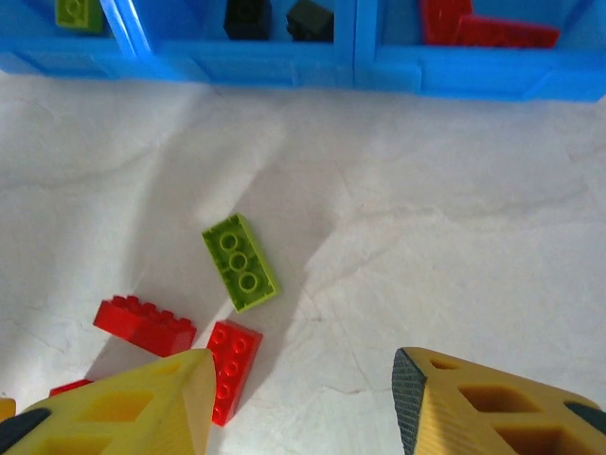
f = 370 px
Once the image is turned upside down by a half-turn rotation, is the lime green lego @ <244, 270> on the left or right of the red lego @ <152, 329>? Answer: left
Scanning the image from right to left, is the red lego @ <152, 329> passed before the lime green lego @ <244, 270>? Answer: no
